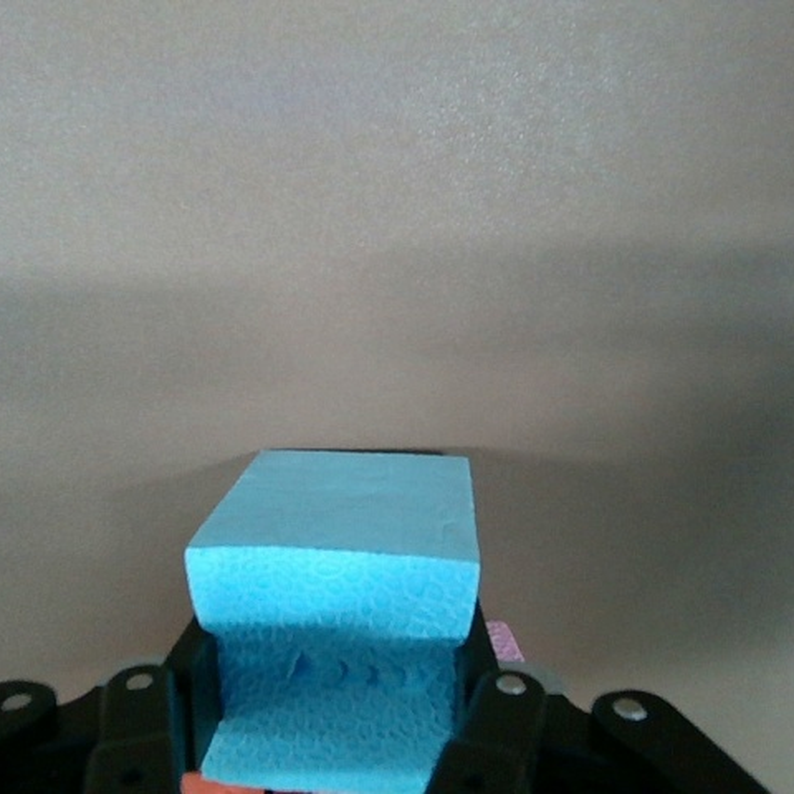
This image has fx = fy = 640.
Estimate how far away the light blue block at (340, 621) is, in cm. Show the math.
True size ≈ 5.6 cm
Edges: (199, 618), (468, 625)
Apparent size = √((468 − 199)² + (625 − 618)²) = 269 px
Depth = focal length × true size ÷ apparent size = 640 × 5.6 ÷ 269 = 13.3 cm
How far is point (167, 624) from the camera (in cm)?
19.6
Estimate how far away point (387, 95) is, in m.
0.164
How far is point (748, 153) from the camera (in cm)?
18.0
